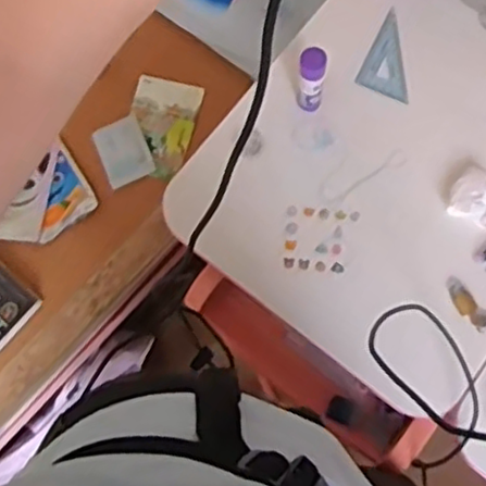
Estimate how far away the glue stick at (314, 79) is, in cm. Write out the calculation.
Edge pixels: (315, 45), (306, 111)
Actual size ~ 7.7 cm
Size in pixels = sqrt((315 - 306)**2 + (111 - 45)**2) = 67 px
Focal length ~ 720 px
Depth = focal length * actual size / size in pixels = 720 * 7.7 / 67 = 82.7 cm
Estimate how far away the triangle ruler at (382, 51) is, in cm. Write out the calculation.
Edge pixels: (393, 9), (393, 100)
Actual size ~ 11.4 cm
Size in pixels = 100 - 9 = 91 px
Depth = focal length * actual size / size in pixels = 720 * 11.4 / 91 = 90.2 cm
